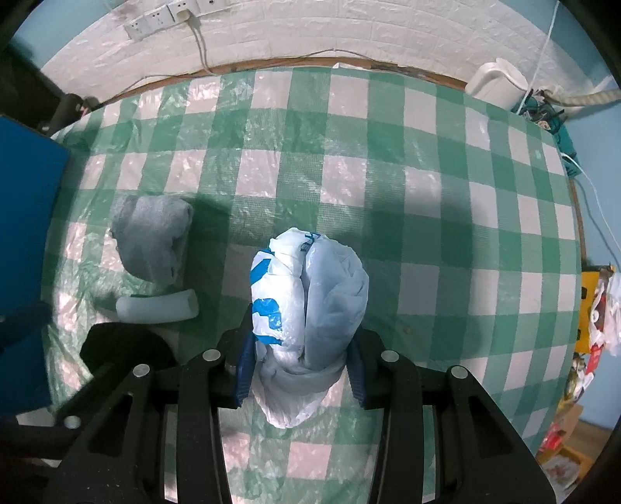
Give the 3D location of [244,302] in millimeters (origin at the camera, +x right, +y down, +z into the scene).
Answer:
(-36, 33, 151)

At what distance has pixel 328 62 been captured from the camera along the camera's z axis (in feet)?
1.861

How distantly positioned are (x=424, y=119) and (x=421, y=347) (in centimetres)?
17.0

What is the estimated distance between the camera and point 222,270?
0.504 ft

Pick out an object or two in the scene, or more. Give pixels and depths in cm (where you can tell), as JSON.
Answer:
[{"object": "pale blue foam roll", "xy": [156, 306], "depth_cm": 13.9}, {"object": "grey folded fluffy cloth", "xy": [153, 236], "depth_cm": 11.2}, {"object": "white appliance", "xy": [496, 83]}]

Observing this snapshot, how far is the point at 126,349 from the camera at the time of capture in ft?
0.351

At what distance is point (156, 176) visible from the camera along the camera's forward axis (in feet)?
0.523

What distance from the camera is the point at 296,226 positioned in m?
0.155

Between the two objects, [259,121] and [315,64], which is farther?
[315,64]

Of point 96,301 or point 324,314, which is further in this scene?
point 96,301

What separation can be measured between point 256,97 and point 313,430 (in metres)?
0.247

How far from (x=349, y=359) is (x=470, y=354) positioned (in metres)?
0.123

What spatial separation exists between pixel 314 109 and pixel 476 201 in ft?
0.468

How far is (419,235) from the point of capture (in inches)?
5.91

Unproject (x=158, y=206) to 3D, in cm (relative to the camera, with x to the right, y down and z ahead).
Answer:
(-8.0, -2.5, 11.6)

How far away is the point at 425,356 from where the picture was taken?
13.9 cm

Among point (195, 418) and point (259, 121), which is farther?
point (259, 121)

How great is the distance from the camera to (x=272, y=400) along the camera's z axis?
0.311 ft
